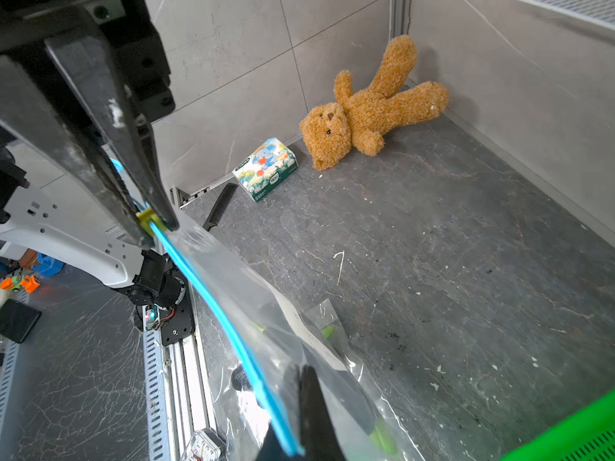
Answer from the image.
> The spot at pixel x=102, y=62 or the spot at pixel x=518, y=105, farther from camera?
The spot at pixel x=518, y=105.
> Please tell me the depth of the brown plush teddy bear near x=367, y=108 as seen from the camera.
58.6 cm.
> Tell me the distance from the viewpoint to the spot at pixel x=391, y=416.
38.5 cm.
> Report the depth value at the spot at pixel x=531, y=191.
49.1 cm.
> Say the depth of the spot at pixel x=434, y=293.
45.0 cm.
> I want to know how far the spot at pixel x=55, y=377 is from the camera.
55.5 cm.
